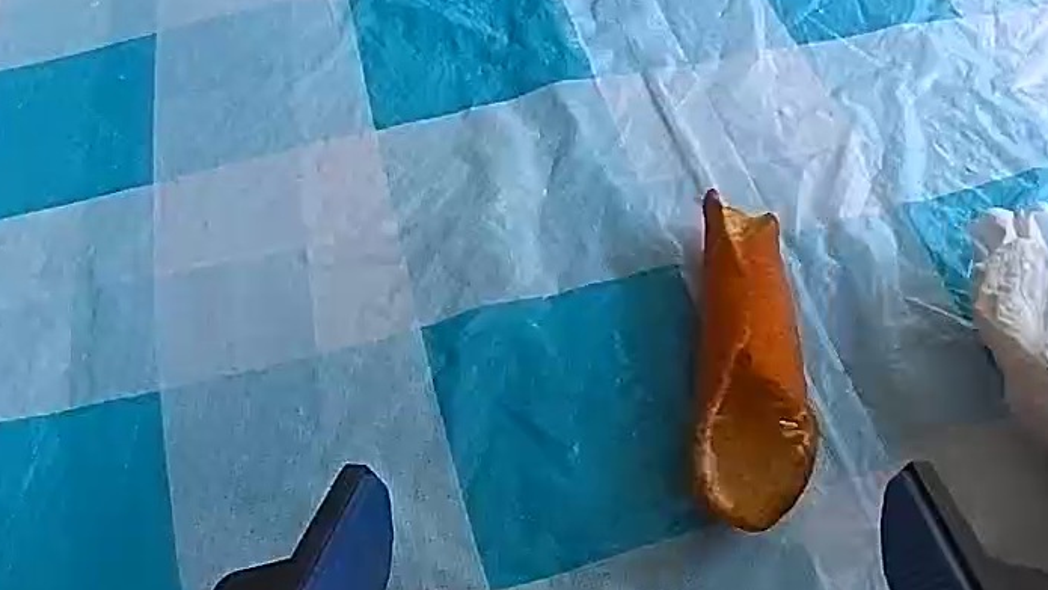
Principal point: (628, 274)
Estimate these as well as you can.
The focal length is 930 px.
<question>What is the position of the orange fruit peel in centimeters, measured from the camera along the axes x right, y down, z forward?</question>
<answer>[2.2, 2.5, 16.0]</answer>
